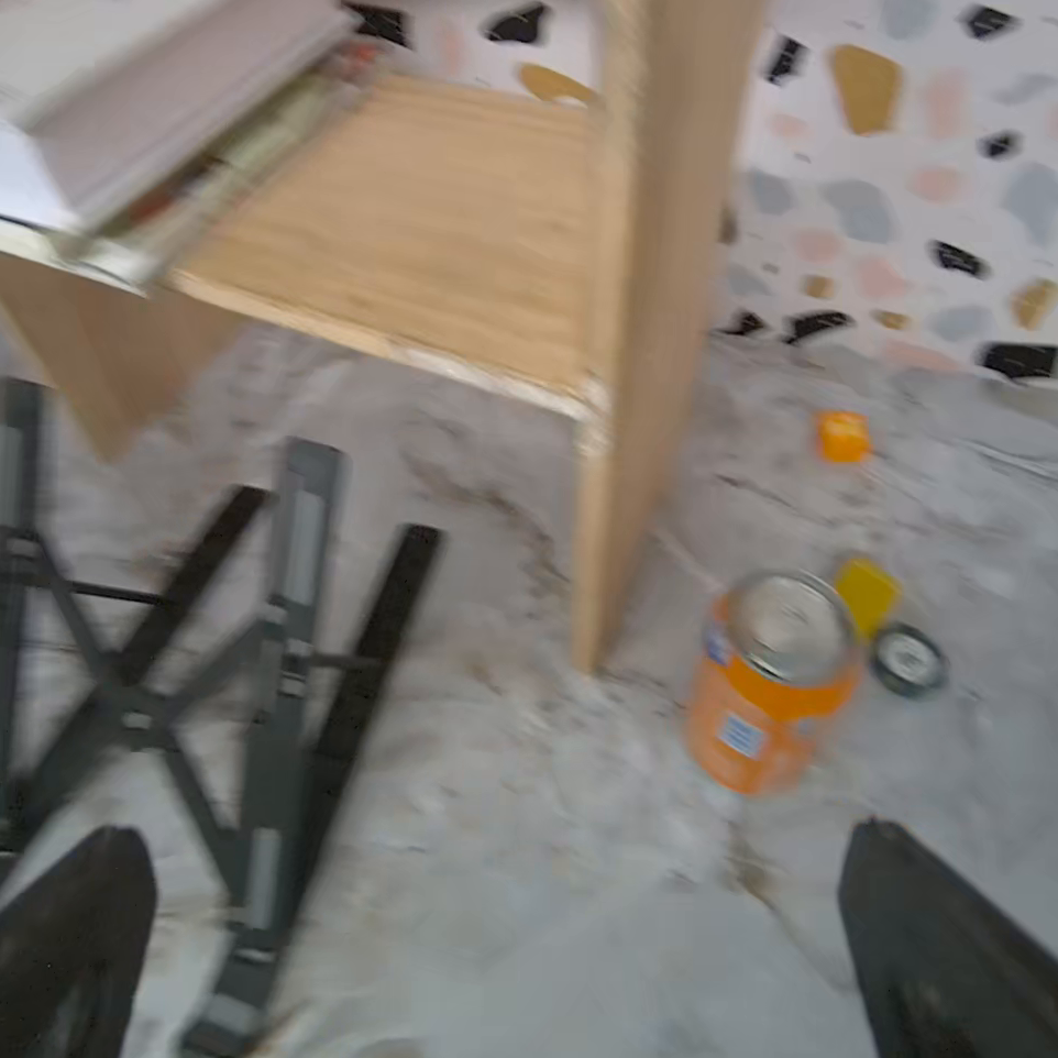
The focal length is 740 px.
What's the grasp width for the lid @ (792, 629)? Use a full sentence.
In reality, the lid @ (792, 629) is 5.1 cm wide.
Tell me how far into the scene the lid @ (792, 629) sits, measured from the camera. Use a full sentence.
As far as I can tell, the lid @ (792, 629) is 32.0 cm from the camera.
